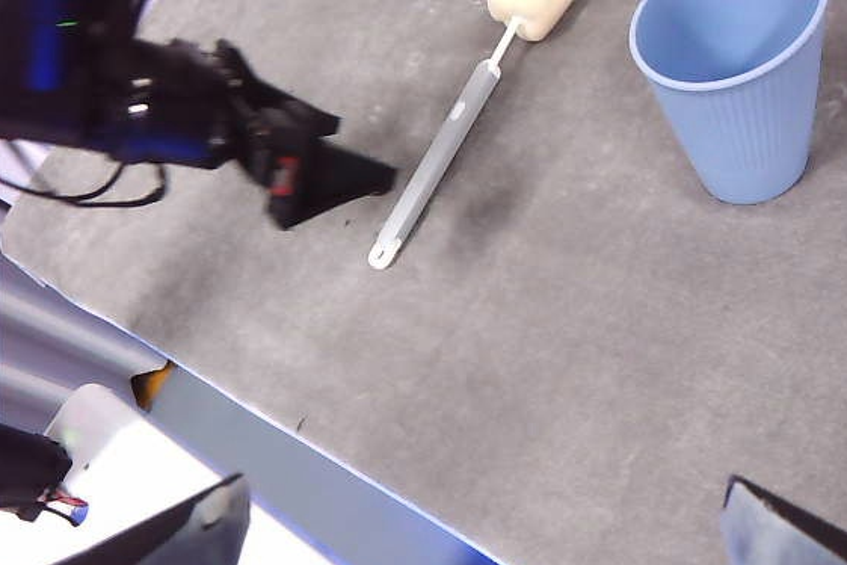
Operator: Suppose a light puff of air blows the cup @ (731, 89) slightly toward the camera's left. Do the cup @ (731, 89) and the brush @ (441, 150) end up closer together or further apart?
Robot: closer together
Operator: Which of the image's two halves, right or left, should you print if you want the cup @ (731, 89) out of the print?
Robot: left
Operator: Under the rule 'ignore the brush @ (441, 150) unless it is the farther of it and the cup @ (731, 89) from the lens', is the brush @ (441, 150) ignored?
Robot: no
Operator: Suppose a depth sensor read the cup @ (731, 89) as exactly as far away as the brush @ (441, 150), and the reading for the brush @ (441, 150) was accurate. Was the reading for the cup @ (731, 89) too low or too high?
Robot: too high
